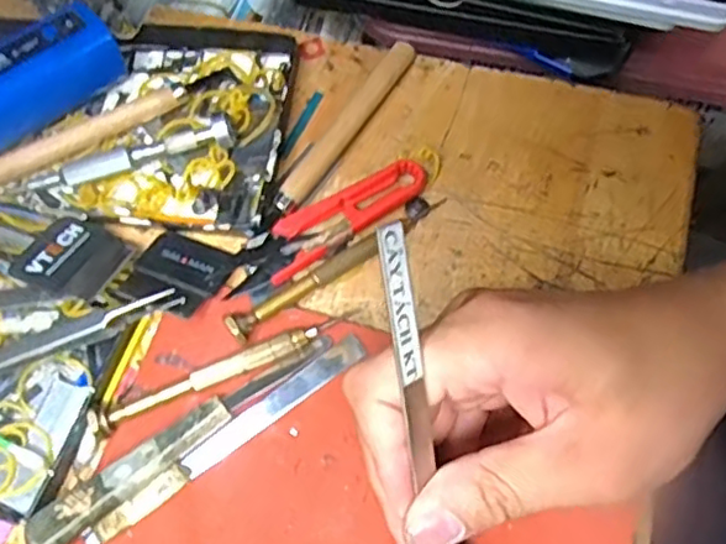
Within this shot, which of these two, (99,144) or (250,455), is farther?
(99,144)

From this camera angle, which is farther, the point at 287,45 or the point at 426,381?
the point at 287,45

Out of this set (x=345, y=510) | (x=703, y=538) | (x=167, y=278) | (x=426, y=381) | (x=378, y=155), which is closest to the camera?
(x=426, y=381)

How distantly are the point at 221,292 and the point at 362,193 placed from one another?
0.249 feet

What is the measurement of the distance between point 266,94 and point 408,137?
2.85 inches

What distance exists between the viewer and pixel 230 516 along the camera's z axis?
274 millimetres

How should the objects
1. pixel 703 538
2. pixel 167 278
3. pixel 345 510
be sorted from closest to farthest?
pixel 345 510
pixel 167 278
pixel 703 538

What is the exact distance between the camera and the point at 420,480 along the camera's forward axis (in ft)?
0.736

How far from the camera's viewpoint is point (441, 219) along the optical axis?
32.0 centimetres

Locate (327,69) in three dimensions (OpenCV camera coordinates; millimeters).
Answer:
(-17, -100, 352)

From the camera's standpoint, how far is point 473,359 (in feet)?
0.691

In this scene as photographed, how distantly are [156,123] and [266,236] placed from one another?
87mm

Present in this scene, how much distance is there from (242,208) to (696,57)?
25.0cm

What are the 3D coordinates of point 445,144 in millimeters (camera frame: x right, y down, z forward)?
(39, -60, 333)

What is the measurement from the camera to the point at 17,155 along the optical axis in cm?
32.6

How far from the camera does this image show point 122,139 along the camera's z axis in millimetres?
337

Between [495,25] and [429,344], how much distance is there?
0.696 ft

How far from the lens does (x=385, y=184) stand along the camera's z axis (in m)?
0.321

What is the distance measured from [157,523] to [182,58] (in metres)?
0.219

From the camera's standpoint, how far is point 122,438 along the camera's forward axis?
0.284 metres

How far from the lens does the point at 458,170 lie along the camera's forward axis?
1.075 ft

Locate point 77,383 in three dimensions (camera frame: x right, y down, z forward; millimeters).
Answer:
(-119, 46, 295)
